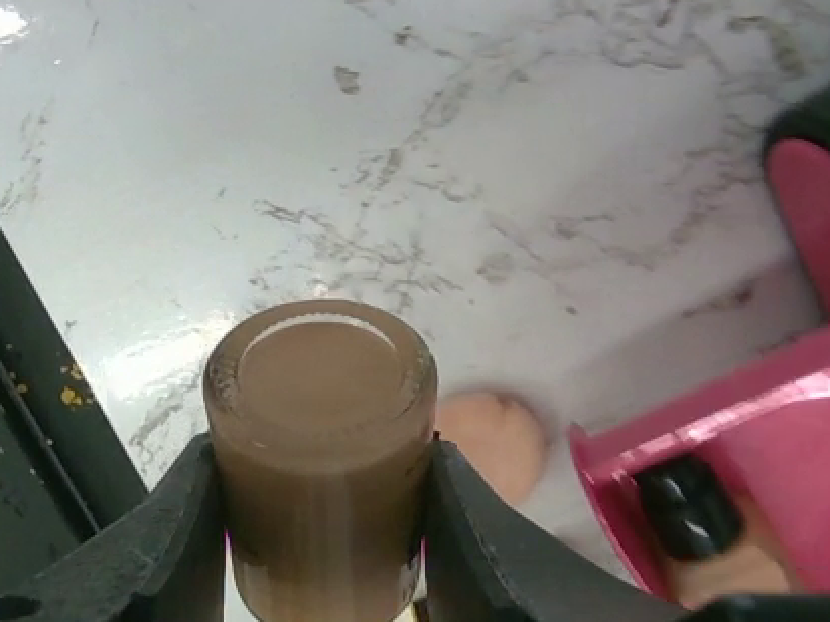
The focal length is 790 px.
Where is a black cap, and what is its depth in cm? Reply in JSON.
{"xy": [692, 514], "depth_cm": 21.3}
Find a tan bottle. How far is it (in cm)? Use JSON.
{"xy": [319, 385], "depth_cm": 12.4}
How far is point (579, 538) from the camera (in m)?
0.357
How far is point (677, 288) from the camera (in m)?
0.323
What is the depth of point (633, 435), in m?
0.206
